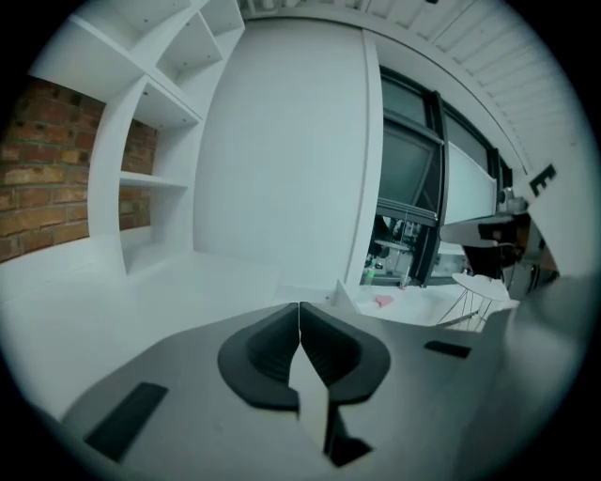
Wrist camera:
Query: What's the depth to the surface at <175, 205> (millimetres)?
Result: approx. 418 millimetres
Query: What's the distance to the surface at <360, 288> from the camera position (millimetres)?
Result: approx. 1041 millimetres
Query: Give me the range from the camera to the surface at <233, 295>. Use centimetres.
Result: approx. 29.2 centimetres
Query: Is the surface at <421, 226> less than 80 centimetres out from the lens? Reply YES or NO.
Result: NO
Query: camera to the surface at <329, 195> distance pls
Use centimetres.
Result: approx. 73.6 centimetres
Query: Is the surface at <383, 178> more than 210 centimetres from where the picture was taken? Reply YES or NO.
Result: NO
